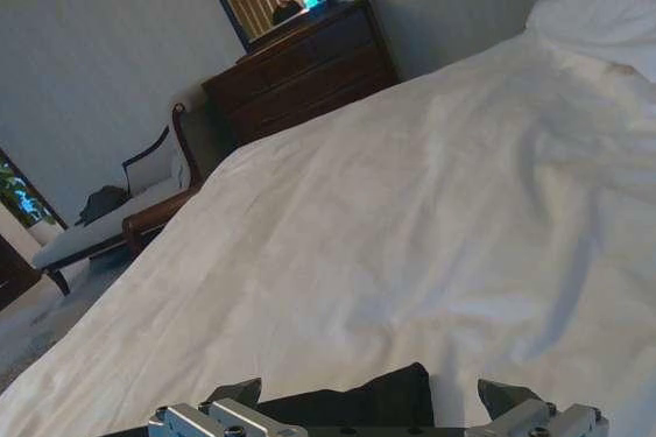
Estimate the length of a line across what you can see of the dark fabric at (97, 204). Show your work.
Real size: about 42.0 cm
Edge pixels: (80, 214), (123, 189)
Size in the image = sqrt((123 - 80)^2 + (214 - 189)^2) = 50 px
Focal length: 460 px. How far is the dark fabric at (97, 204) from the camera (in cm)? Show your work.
Depth = focal length * real size / size in the image = 460 * 42.0 / 50 = 386.4 cm
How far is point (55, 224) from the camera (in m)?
4.996
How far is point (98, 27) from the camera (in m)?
3.219
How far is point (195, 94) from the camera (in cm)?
284.5
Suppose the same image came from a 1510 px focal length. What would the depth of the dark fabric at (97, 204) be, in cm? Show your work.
Depth = focal length * real size / size in the image = 1510 * 42.0 / 50 = 1268.4 cm
